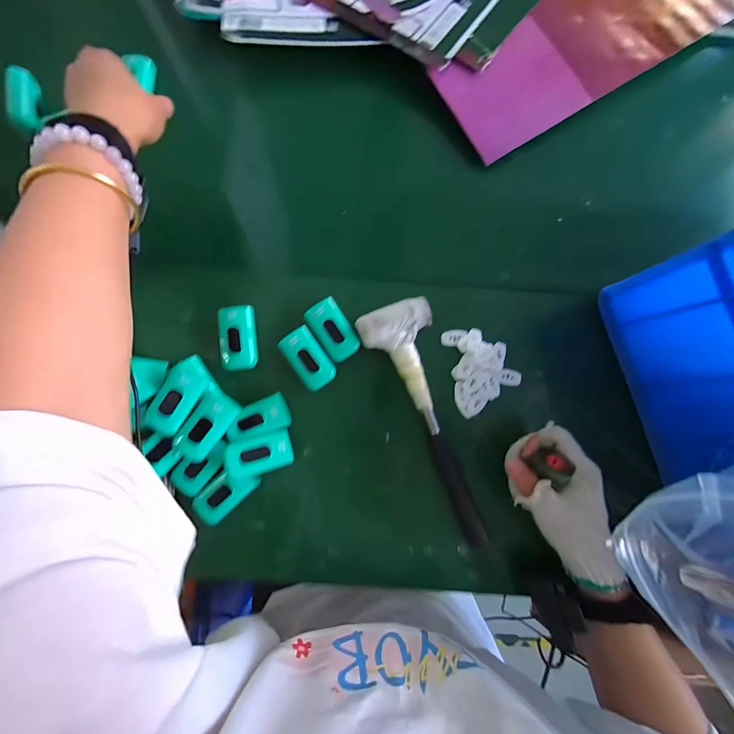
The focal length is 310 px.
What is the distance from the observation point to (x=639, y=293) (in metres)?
0.32

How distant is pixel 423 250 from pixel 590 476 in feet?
1.27

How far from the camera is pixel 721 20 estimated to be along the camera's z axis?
43.3 centimetres

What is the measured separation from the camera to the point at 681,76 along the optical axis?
45.9 cm

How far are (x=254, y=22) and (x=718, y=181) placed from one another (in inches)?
33.69

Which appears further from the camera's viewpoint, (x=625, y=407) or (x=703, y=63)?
(x=703, y=63)

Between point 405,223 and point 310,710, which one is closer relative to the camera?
point 310,710

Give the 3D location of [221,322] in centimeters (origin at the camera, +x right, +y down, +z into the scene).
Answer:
(-15.9, -4.8, 33.9)

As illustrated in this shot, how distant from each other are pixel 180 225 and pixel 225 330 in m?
0.26

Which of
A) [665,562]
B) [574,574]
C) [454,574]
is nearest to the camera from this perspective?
[665,562]

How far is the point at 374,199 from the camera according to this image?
1.743 ft

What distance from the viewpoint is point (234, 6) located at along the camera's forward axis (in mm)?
386

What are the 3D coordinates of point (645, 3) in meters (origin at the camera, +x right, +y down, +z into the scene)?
(0.372, -0.486, 0.414)

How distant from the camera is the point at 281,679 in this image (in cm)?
22.3

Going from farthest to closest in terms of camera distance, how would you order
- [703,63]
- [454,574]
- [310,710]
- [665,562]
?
[703,63] > [454,574] > [665,562] > [310,710]

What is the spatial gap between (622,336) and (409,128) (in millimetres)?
414

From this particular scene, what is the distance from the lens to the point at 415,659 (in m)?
0.27

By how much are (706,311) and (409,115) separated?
44.3 centimetres

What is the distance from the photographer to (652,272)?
1.005 feet

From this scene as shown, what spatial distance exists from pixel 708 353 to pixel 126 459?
46.3 centimetres

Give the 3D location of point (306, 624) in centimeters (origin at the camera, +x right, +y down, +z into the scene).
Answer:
(-7.7, 33.0, 39.7)

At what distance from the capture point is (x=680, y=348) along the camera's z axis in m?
0.30

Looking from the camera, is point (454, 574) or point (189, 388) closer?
point (189, 388)
